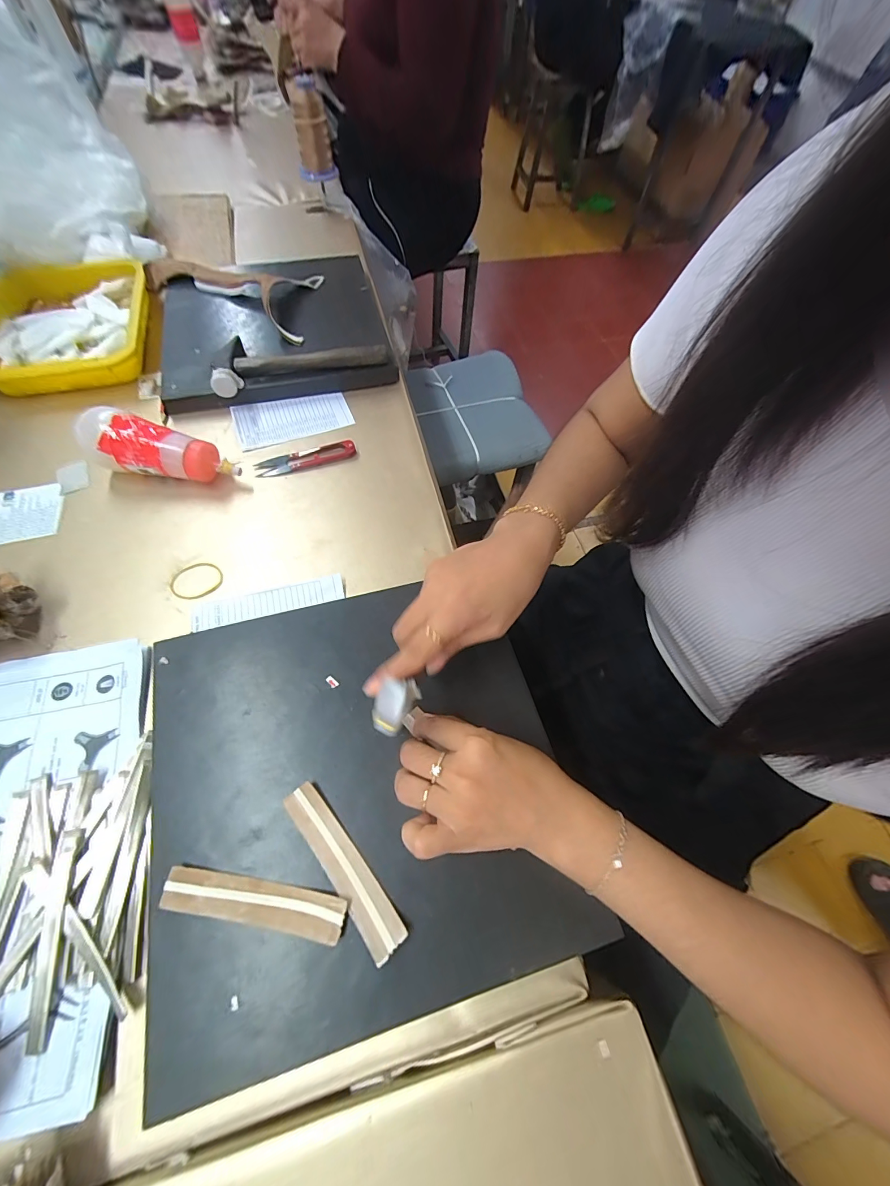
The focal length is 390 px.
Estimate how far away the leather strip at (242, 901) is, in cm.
26.4
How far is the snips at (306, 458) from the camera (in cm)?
47.4
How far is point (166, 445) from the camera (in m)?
0.406
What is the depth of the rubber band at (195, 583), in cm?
40.1
